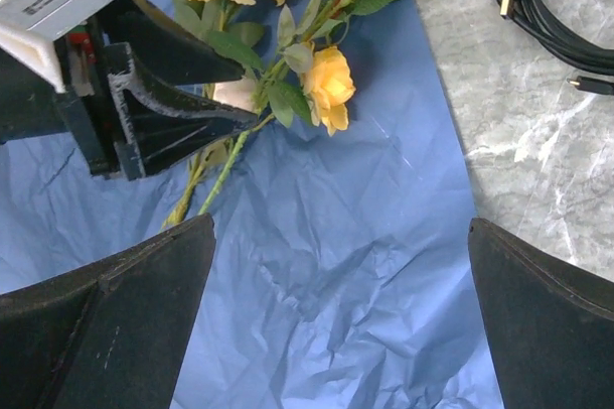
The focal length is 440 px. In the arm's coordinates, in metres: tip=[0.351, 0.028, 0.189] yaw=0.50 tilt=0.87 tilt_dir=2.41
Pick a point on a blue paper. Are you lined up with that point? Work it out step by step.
Blue paper: pixel (339, 327)
Spot straight below the gripper: (439, 182)
Offset right in the image ≈ -0.074 m
Offset up in the image ≈ -0.115 m
Image right, in the arm's axes = (cos(yaw), sin(yaw)) = (cos(0.50), sin(0.50)) = (0.878, 0.479)
Image up, in the arm's axes = (-sin(yaw), cos(yaw)) = (-0.479, 0.878)
Move = offset right * image right + offset up * image up = -0.074 * (0.878, 0.479) + (-0.115) * (-0.479, 0.878) = (-0.010, -0.136) m
Goal = tip + move = (0.351, 0.028) + (-0.010, -0.136) = (0.341, -0.108) m
Distance to move = sqrt((-0.010)^2 + (-0.136)^2) = 0.136 m
Lined up (within 0.02 m)? 0.136 >= 0.02, so no
